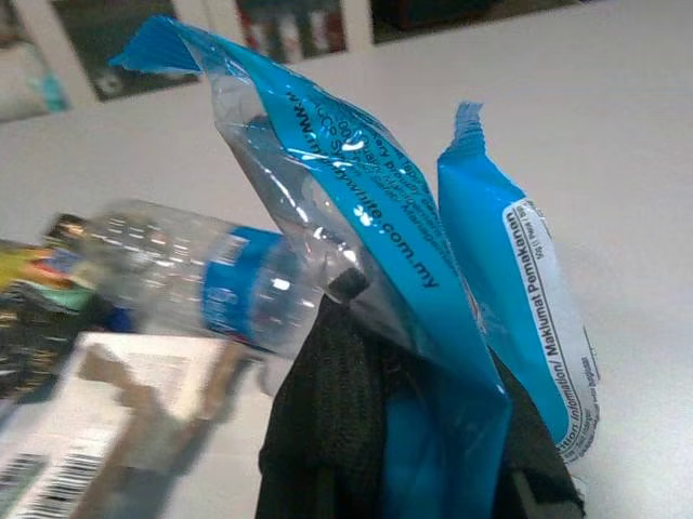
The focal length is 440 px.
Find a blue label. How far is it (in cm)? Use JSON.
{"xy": [239, 256], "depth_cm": 17.7}
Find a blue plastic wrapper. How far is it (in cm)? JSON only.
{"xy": [336, 181], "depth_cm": 6.9}
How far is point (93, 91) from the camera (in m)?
0.972
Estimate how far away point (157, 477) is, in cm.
15.5
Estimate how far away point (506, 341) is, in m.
0.091
